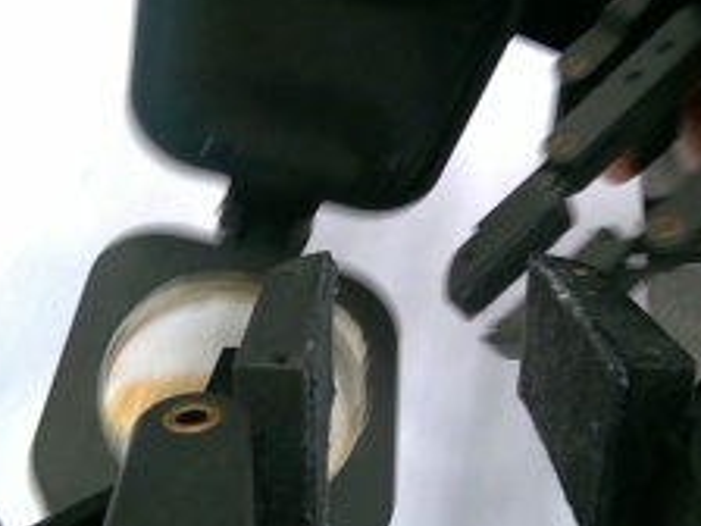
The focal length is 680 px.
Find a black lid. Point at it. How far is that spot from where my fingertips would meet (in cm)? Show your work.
Where the fingertips would meet: at (423, 312), depth ≈ 11.2 cm
Black lid: at (323, 29), depth ≈ 13.8 cm
Ahead = object depth - fingertip depth = 13.8 - 11.2 = 2.6 cm
Right of the fingertips ≈ -1.8 cm
Down from the fingertips ≈ -5.7 cm
Distance = sqrt(ahead^2 + right^2 + down^2) = sqrt(2.6^2 + (-1.8)^2 + (-5.7)^2) = 6.5 cm
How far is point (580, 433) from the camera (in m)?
0.082
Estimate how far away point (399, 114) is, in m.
0.152
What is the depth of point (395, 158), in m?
0.161
